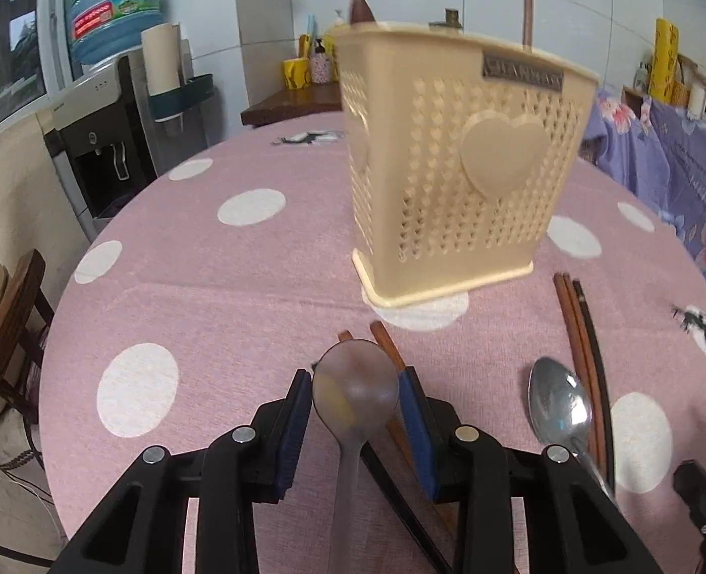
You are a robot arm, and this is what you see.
In the comparison between the spot at (258, 446) and the spot at (340, 369), the closer to the camera is the spot at (258, 446).
From the viewpoint of this photo, the cream perforated utensil holder at (456, 186) is fourteen centimetres away.
Comparing how far the spot at (287, 430) and the spot at (423, 245) are from the camera, the nearer is the spot at (287, 430).
The depth at the spot at (509, 411) is fourteen centimetres.
